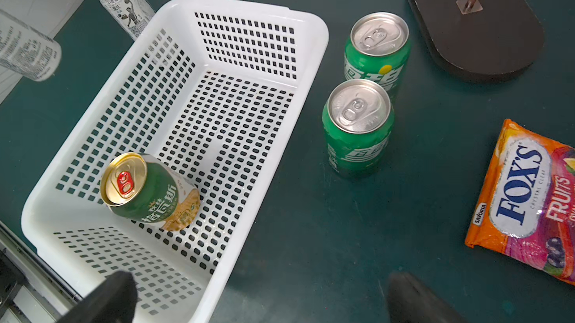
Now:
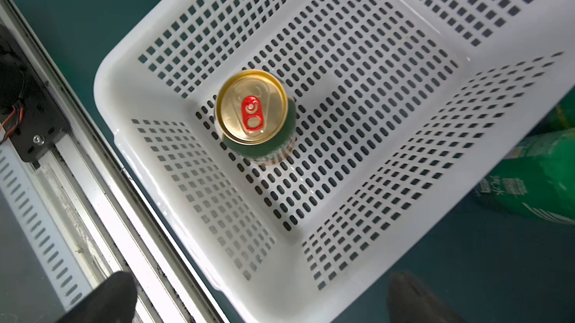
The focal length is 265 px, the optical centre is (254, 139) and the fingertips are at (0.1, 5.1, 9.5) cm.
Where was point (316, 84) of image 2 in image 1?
[207, 151]
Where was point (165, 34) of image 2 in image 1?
[74, 163]
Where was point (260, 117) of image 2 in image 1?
[131, 182]
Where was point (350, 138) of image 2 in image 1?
[241, 177]
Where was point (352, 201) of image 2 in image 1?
[256, 222]
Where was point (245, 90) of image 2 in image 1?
[118, 170]
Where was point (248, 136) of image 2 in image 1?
[125, 199]
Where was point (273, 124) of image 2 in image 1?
[140, 181]
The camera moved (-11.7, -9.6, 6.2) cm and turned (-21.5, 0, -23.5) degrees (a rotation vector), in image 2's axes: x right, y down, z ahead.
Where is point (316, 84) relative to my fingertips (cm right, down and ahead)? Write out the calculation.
Same point in image 1: (207, 151)
Lens distortion: small
Corrected for the turn = (207, 151) rotated by (21.5, 0, 23.5) degrees = (224, 29)
Parallax in x = 224 - 316 = -92 px
Pixels from centre = 224 - 254 = -30 px
Depth = (focal length * move right - pixels from centre * move ahead) / parallax = (265 * (-11.7) - (-30) * 6.2) / (-92) = (-3100.5 - (-186)) / (-92) = -2914.5 / (-92) = 31.7 cm
Right of the camera ~ 7.5 cm
Down from the camera ~ -6.1 cm
From the fingertips = (right, down, depth) - fingertips = (7.5, -6.1, 31.7) - (0.1, 5.1, 9.5) = (7.4, -11.2, 22.2) cm
Between the fingers? no
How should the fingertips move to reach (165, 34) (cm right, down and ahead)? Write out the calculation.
Same point in image 1: (74, 163)
Lens distortion: small
Corrected for the turn = (74, 163) rotated by (21.5, 0, 23.5) degrees = (84, -19)
Parallax in x = 84 - 165 = -81 px
Pixels from centre = 84 - 254 = -170 px
Depth = (focal length * move right - pixels from centre * move ahead) / parallax = (265 * (-11.7) - (-170) * 6.2) / (-81) = (-3100.5 - (-1054)) / (-81) = -2046.5 / (-81) = 25.3 cm
Right of the camera ~ -8.5 cm
Down from the camera ~ -9.4 cm
From the fingertips = (right, down, depth) - fingertips = (-8.5, -9.4, 25.3) - (0.1, 5.1, 9.5) = (-8.6, -14.5, 15.8) cm
Between the fingers? no
